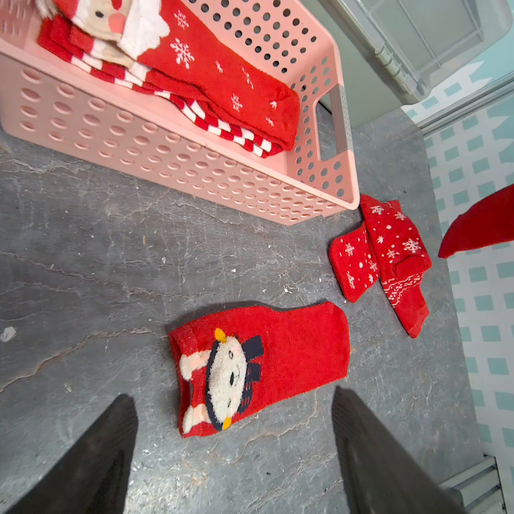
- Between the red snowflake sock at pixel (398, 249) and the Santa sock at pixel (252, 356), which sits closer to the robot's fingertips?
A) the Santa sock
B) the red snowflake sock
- A
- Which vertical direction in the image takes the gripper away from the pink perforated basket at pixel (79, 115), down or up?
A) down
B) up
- A
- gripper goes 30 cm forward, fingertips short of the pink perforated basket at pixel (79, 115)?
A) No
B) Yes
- A
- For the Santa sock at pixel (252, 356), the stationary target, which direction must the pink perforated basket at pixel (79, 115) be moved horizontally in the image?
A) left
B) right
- B
